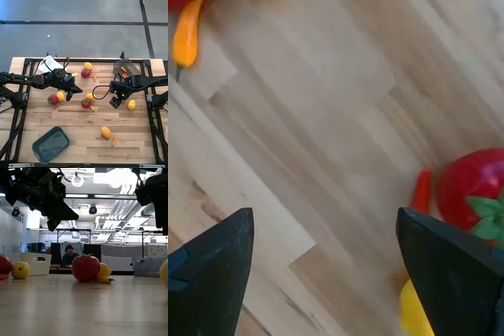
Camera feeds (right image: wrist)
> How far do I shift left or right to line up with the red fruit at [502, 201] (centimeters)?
9.9 cm to the right
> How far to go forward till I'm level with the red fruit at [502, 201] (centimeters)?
Approx. 5.3 cm
